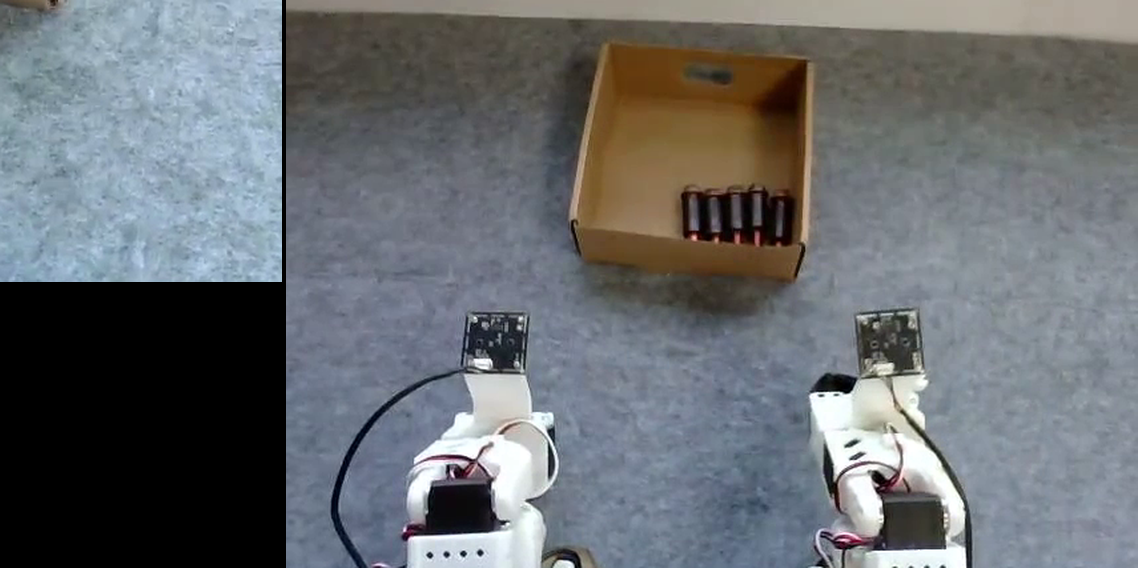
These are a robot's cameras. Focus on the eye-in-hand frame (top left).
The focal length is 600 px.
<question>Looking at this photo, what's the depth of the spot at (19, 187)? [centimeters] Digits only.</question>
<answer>16.8</answer>
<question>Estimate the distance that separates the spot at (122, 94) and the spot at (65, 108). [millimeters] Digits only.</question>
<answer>18</answer>
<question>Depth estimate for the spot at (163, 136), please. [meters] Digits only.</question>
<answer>0.178</answer>
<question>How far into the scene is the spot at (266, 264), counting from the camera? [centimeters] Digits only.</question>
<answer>16.5</answer>
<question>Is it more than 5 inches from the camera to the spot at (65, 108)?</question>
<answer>Yes.</answer>
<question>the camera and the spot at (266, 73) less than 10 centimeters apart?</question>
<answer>No.</answer>
